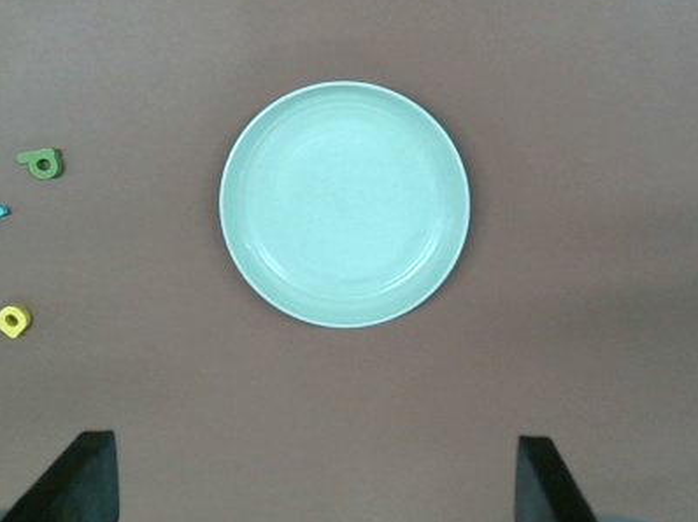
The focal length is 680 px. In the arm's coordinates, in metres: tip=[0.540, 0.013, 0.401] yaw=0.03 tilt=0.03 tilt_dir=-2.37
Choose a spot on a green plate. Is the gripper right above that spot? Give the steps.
Green plate: pixel (342, 204)
Spot straight below the gripper: (361, 209)
Error right in the image ~ -0.016 m
Error up in the image ~ 0.004 m
Image right, in the arm's axes = (cos(yaw), sin(yaw)) = (cos(0.03), sin(0.03)) = (1.000, 0.030)
Image up, in the arm's axes = (-sin(yaw), cos(yaw)) = (-0.030, 1.000)
Move = error right * image right + error up * image up = -0.016 * (1.000, 0.030) + 0.004 * (-0.030, 1.000) = (-0.016, 0.004) m
Goal = tip + move = (0.540, 0.013) + (-0.016, 0.004) = (0.524, 0.017) m
Length of the move = sqrt((-0.016)**2 + 0.004**2) = 0.016 m
Lined up (within 0.02 m)? 0.016 < 0.02, so yes
